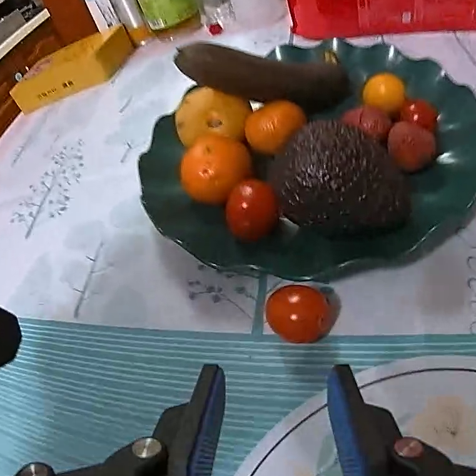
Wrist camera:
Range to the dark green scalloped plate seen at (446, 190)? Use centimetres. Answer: 19.3 centimetres
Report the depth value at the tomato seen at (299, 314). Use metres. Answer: 0.172 metres
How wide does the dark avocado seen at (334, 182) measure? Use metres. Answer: 0.063 metres
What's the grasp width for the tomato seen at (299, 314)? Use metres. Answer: 0.031 metres
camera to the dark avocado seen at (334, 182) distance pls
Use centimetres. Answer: 17.0 centimetres
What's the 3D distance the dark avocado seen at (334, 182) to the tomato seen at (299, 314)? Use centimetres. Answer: 6.3 centimetres
